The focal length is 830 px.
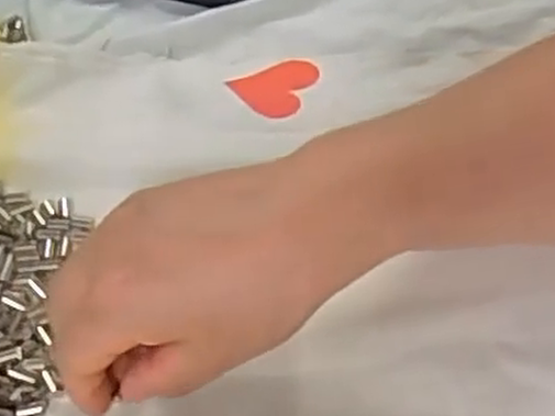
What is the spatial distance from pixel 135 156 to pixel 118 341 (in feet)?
0.48

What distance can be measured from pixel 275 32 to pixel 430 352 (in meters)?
0.21

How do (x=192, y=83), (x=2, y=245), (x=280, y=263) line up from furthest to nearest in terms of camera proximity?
(x=192, y=83) > (x=2, y=245) > (x=280, y=263)

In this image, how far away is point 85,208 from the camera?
0.39 m

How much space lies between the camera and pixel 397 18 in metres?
0.45

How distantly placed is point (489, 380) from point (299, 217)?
0.10 meters

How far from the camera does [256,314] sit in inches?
10.90

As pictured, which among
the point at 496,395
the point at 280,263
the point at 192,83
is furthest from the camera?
the point at 192,83

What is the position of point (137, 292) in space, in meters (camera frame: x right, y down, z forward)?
(-0.045, 0.027, 0.270)

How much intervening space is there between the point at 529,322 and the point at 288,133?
0.485ft

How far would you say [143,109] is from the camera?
0.42 metres

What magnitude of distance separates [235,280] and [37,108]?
20.0 centimetres

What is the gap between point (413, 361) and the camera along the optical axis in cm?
32.6

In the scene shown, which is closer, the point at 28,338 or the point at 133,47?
the point at 28,338

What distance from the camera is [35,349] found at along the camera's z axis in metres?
0.34

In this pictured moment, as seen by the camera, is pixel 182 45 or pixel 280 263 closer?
pixel 280 263

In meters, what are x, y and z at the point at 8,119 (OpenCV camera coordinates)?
(-0.137, -0.045, 0.422)

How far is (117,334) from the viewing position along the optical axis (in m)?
0.28

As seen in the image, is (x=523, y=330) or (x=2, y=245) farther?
(x=2, y=245)

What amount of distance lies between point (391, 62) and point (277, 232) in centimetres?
18.5

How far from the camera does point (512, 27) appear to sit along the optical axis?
43.6 cm

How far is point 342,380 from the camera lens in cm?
32.3

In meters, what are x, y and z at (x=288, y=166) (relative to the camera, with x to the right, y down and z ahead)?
(0.004, -0.015, 0.290)
